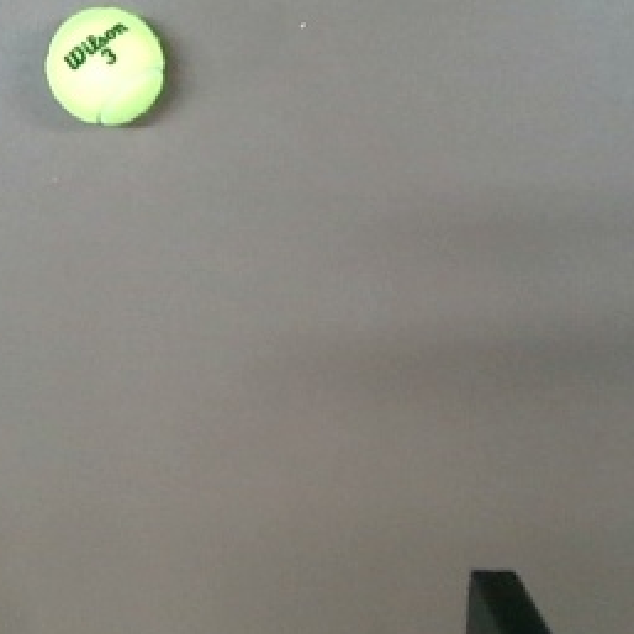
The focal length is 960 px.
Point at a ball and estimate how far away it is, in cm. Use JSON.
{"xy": [104, 53], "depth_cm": 53.8}
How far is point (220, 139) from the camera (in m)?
0.606
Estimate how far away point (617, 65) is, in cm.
60.4
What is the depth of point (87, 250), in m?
0.615
